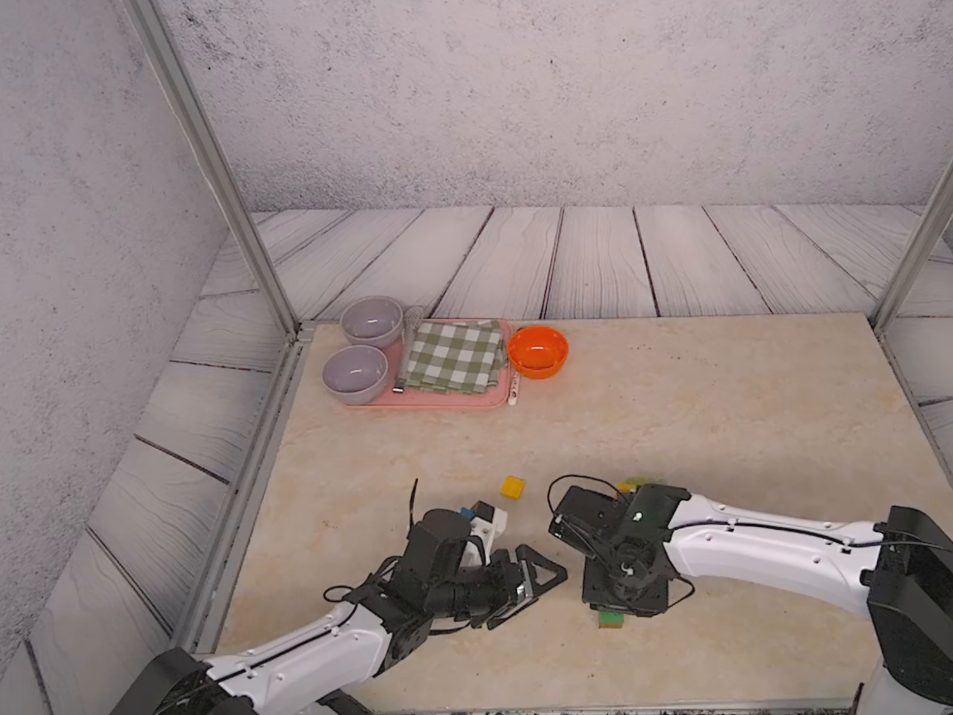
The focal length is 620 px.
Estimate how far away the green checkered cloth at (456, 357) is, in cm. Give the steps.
Endpoints: (407, 357), (505, 357)
Actual span ≈ 18.1 cm
Apparent span = 505 - 407 = 98 px
Distance from the camera = focal length * actual span / apparent span = 620 * 18.1 / 98 = 114.5 cm
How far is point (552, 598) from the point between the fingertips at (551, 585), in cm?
7.7
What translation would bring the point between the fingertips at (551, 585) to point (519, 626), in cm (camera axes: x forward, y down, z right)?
3.8, 7.0, -4.3
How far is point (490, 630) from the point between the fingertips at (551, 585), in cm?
9.6
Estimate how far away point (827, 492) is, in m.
0.99
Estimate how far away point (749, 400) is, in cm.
111.4
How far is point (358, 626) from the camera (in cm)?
59.7
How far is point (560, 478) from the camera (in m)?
0.72
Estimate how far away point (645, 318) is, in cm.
126.2
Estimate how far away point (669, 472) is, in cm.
102.1
